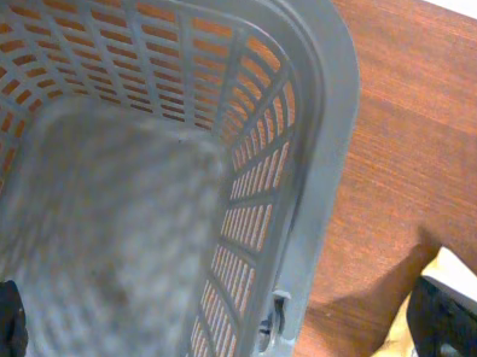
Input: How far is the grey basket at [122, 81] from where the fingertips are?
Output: Approximately 11.7 inches
